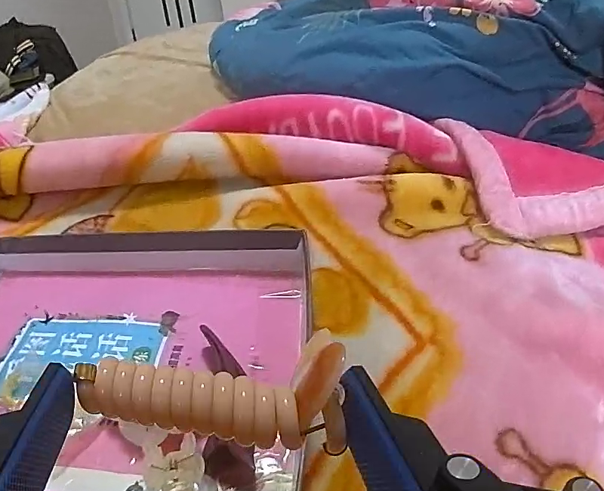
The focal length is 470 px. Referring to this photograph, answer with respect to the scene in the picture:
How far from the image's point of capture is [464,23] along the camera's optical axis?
0.470m

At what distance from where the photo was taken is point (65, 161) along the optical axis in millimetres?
441

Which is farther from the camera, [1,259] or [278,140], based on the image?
[278,140]

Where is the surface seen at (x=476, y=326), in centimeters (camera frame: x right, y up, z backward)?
(12.5, -5.5, -30.8)

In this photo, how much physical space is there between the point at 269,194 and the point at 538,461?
1.099 ft

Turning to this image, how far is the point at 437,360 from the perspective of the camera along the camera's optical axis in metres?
0.290

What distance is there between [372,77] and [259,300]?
30.1 centimetres

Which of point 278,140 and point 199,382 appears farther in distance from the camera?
point 278,140

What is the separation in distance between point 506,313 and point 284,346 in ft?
0.538

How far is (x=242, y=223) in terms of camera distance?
0.431m

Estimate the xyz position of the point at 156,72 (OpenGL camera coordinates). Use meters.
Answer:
(-0.322, 0.404, -0.984)

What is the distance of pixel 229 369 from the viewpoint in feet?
0.841

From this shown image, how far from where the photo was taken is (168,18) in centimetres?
296.1

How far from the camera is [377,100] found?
1.643ft

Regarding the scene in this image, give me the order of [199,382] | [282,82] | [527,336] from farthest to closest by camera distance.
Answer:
[282,82] → [527,336] → [199,382]

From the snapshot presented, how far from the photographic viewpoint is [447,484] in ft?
0.242

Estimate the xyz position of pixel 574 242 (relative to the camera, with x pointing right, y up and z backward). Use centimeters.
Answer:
(26.1, 0.5, -38.5)

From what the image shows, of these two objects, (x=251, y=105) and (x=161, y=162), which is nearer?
(x=161, y=162)

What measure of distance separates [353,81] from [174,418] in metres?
0.474

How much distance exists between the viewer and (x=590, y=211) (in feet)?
1.267

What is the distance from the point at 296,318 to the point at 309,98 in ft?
0.895

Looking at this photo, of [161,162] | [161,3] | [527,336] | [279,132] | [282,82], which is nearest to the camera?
[527,336]

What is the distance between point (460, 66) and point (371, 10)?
140mm
